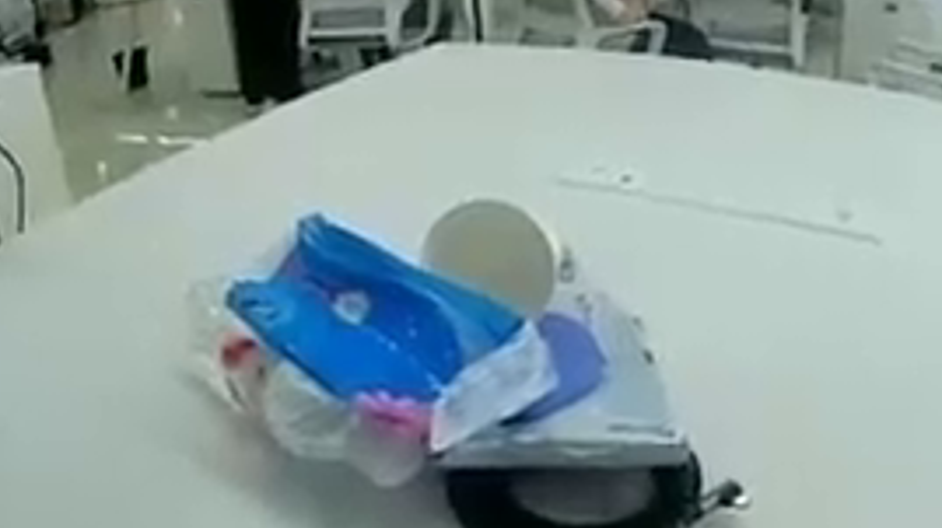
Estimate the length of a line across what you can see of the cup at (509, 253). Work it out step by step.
Physical span: about 6.6 cm
Endpoints: (440, 220), (557, 276)
Span in pixels = sqrt((557 - 440)^2 + (276 - 220)^2) = 130 px
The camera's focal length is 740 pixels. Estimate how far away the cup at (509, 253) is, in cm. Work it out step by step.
Distance = focal length * physical span / span in pixels = 740 * 6.6 / 130 = 37.6 cm
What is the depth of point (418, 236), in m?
0.569
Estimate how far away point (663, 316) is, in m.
0.436
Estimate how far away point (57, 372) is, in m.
0.450
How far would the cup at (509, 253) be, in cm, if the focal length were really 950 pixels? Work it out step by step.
Distance = focal length * physical span / span in pixels = 950 * 6.6 / 130 = 48.2 cm
